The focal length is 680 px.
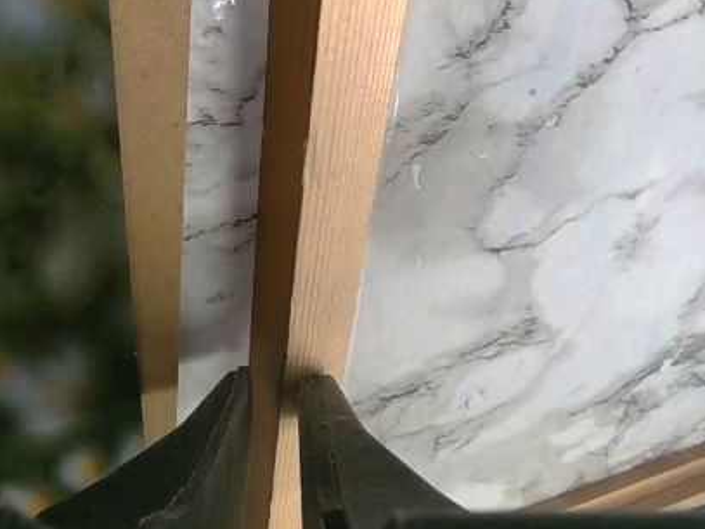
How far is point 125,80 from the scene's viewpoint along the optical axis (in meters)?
0.11

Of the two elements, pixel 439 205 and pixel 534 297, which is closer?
pixel 439 205

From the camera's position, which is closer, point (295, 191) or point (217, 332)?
point (295, 191)

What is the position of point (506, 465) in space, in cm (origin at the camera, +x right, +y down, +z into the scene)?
(5.8, 7.6, 25.6)

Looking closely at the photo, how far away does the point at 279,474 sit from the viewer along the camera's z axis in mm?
162

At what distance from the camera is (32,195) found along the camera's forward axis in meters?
0.11

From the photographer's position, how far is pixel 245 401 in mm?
124

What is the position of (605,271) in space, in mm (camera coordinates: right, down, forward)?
(76, 2, 210)

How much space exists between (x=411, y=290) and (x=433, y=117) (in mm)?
47

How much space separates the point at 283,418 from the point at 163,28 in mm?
85

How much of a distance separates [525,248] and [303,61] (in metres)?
0.10

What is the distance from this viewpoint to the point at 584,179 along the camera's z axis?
18.0cm

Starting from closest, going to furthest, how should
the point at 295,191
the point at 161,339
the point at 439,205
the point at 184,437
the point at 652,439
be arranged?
1. the point at 184,437
2. the point at 295,191
3. the point at 161,339
4. the point at 439,205
5. the point at 652,439

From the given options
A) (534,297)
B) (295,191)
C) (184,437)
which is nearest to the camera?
(184,437)

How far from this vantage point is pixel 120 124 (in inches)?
4.36

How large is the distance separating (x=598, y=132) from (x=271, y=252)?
0.295 ft

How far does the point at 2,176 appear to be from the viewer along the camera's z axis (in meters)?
0.10

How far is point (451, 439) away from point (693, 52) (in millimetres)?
133

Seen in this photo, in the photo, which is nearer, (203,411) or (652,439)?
(203,411)

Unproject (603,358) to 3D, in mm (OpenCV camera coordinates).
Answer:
(87, 33, 241)

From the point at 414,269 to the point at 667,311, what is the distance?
0.12 m

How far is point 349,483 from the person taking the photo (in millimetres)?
83

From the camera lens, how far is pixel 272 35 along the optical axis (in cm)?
11.8
